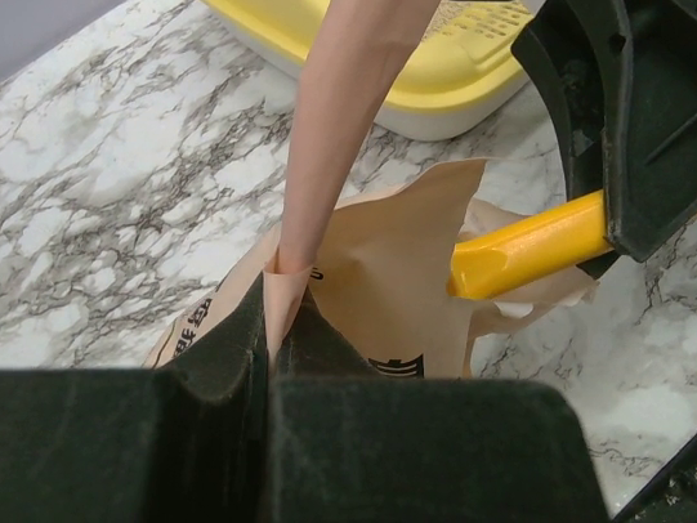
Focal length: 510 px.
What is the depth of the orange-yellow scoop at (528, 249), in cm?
18.7
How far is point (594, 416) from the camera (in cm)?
30.7
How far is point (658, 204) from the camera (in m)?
0.178
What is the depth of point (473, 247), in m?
0.187
